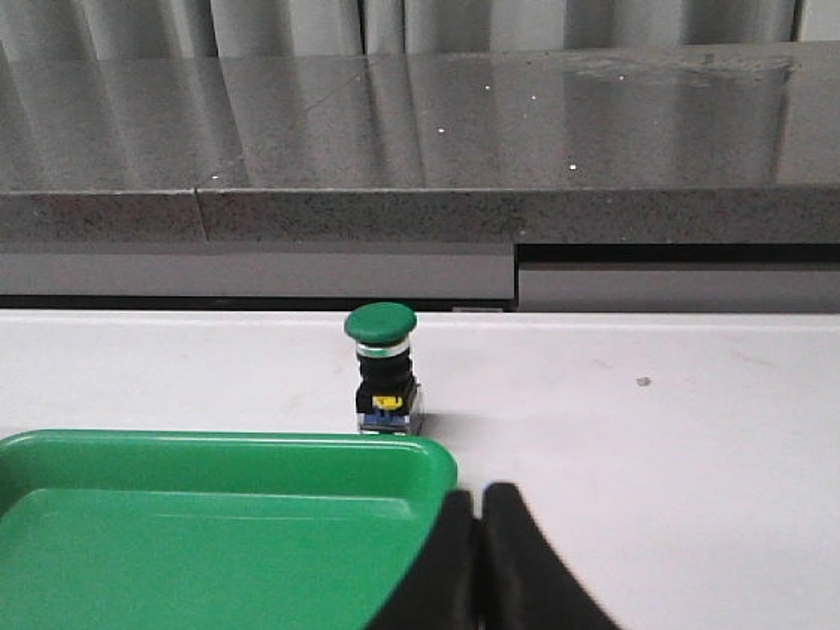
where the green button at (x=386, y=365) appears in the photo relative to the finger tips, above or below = above
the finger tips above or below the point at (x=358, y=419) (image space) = below
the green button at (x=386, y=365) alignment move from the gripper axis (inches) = left by 2.0, down by 3.0
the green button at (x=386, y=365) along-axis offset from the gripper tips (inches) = 10.2
